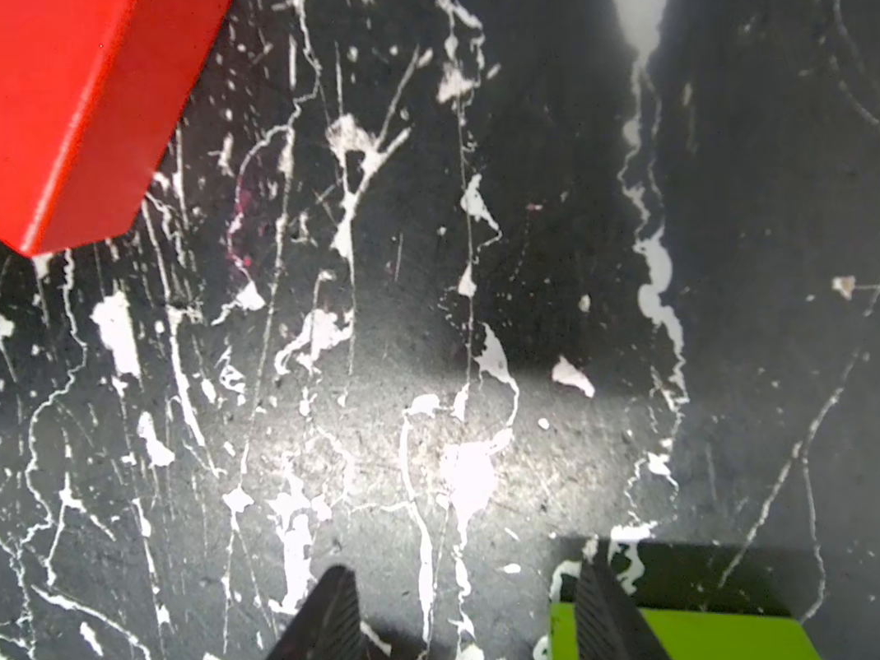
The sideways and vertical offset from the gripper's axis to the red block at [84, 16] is 7.0 cm left and 8.3 cm up.
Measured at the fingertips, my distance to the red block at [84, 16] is 11.5 cm.
